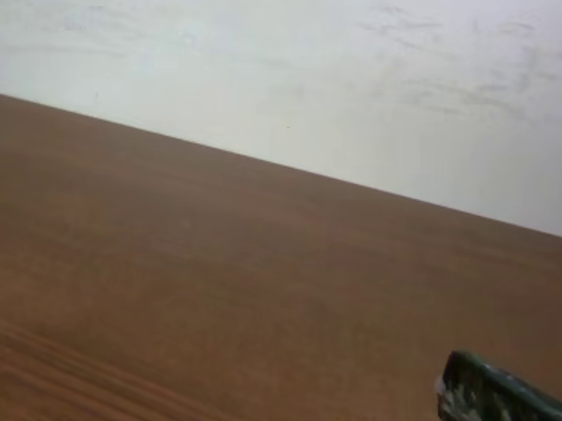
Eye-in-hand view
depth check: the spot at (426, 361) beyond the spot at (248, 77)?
no
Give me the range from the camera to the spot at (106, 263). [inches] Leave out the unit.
15.3
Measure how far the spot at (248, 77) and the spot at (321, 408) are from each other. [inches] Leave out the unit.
15.9
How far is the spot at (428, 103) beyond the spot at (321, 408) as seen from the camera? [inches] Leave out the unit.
10.4
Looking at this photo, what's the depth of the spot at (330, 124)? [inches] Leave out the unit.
24.0
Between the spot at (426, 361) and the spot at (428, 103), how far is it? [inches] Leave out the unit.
12.2
